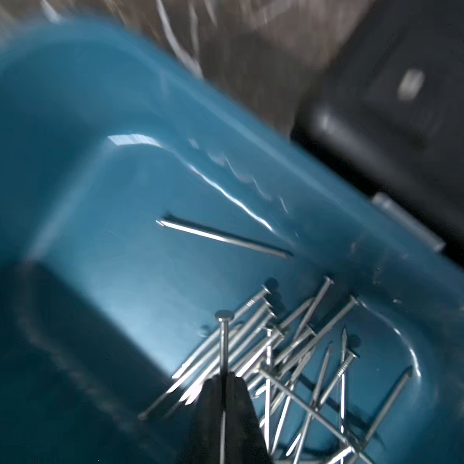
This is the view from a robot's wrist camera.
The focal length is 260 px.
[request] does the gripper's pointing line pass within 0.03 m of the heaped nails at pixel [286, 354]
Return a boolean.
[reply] False
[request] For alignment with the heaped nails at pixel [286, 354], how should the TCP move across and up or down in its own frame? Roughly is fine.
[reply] It's 3 cm right and 3 cm down.
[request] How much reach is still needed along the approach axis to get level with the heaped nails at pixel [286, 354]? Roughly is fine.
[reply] It's 4 cm.
